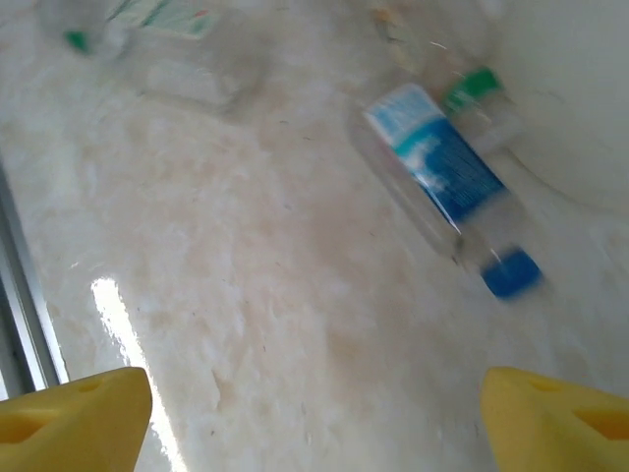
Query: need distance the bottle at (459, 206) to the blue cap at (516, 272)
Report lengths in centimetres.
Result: 5cm
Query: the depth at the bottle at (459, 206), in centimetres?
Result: 22cm
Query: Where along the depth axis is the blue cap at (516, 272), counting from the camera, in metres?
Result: 0.23m
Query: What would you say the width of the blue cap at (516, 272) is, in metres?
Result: 0.03m
